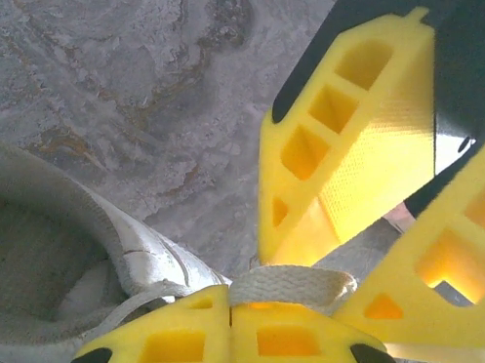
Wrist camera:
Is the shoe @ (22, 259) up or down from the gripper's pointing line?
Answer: down
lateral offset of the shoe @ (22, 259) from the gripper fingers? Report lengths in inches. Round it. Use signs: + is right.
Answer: -4
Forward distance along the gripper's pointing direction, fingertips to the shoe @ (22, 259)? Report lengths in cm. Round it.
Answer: 8
